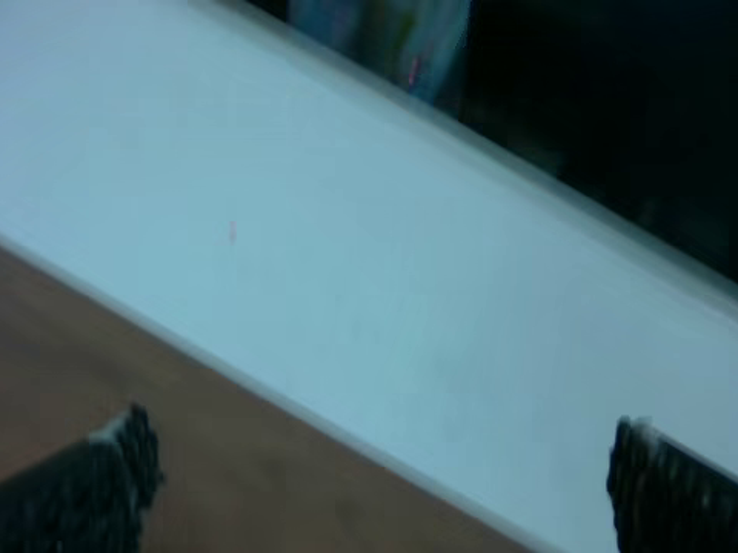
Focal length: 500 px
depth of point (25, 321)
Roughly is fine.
Roughly 54 centimetres
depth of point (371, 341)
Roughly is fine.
Roughly 59 centimetres
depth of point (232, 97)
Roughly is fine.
Roughly 55 centimetres
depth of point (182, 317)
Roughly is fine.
Roughly 62 centimetres
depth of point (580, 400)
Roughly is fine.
Roughly 56 centimetres
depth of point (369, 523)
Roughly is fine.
Roughly 52 centimetres
